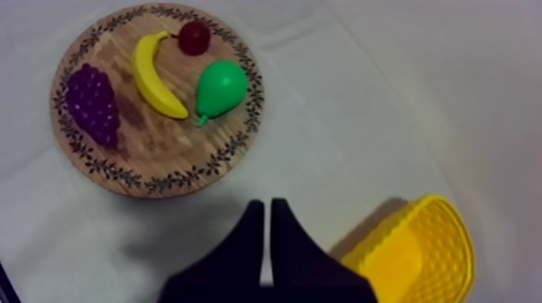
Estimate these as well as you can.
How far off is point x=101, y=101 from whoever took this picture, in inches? roughly 12.9 in
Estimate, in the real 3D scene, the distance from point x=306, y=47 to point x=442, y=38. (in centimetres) roughly 24.1 cm
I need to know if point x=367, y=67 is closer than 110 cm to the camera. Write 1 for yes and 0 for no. 1
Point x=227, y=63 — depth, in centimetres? roughly 38.6 cm
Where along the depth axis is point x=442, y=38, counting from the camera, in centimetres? roughly 46.4 cm
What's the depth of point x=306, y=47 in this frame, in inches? roughly 20.2 in
